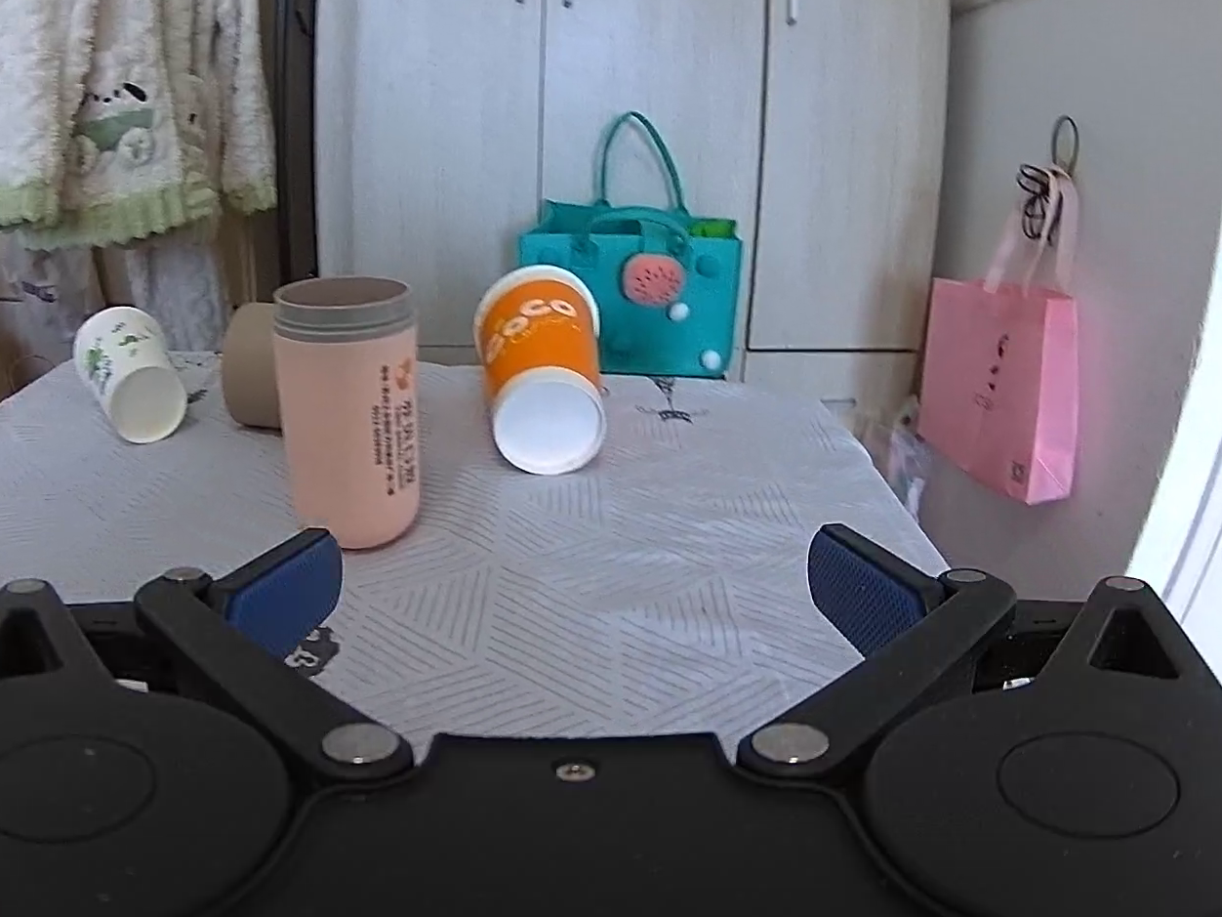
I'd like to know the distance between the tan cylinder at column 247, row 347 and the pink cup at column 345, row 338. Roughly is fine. Roughly 15 centimeters.
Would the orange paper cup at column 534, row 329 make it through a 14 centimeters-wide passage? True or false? true
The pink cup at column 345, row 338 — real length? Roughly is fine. Estimated 12 centimeters.
